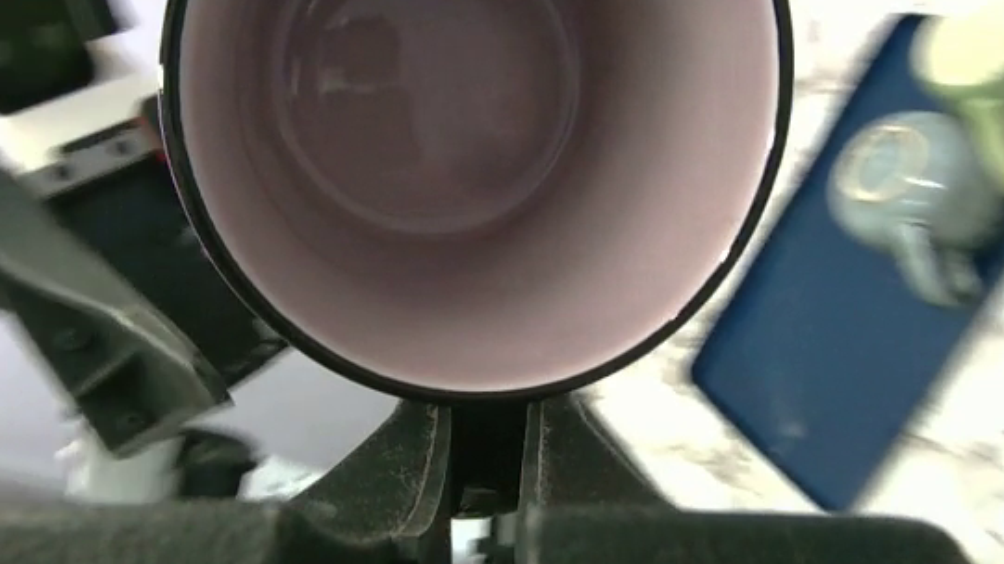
Prompt: What does the mug near (912, 193) measure across (centimetres)? Format: JSON
Response: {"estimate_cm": 10.6}

Prompt: What's the distance from my viewpoint to the mug near (912, 193) (centimetres)? Format: JSON
Response: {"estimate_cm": 44.2}

